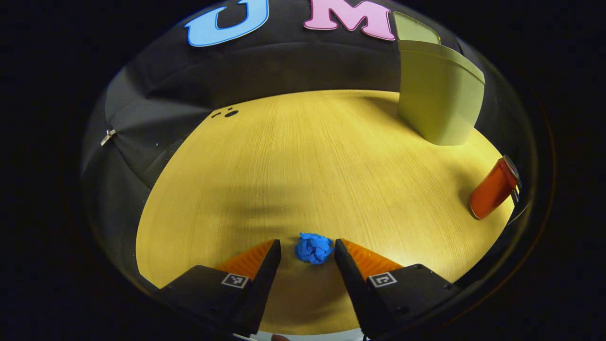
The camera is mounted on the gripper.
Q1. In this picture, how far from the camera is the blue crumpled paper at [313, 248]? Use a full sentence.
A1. As far as I can tell, the blue crumpled paper at [313, 248] is 0.136 metres from the camera.

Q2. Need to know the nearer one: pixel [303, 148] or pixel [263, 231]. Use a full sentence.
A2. Of pixel [303, 148] and pixel [263, 231], the camera is closer to pixel [263, 231].

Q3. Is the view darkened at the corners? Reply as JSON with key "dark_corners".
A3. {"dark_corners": true}

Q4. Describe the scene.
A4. A wide-angle view shows a wood-grain table with dark fabric behind it and large colored letters at the top. A crumpled blue item sits near the two gripper fingers. An olive-colored bin and a red, cylinder-like object are on the right.

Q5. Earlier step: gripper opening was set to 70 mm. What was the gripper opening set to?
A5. 70 mm

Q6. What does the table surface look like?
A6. It has a light yellowish wood-grain texture.

